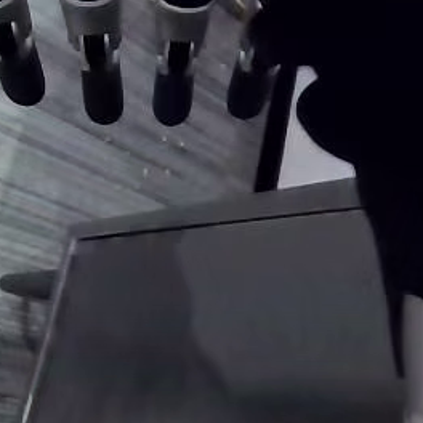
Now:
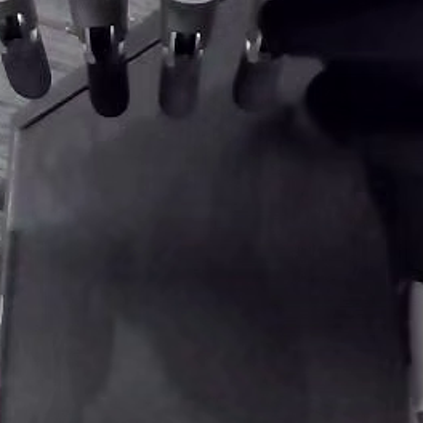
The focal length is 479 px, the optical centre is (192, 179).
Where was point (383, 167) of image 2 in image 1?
on the gripper
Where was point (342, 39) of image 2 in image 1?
on the gripper
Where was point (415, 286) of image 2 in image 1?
on the gripper
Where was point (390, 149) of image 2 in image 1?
on the gripper
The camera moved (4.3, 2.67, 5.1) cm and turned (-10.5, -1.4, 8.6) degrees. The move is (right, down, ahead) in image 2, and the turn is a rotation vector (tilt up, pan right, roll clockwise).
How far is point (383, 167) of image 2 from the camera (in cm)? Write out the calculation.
In image 1: it moves with the camera, so can't triangulate
Depth ≈ 6.3 cm
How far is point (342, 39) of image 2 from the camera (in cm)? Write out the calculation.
In image 1: it moves with the camera, so can't triangulate
Depth ≈ 5.5 cm
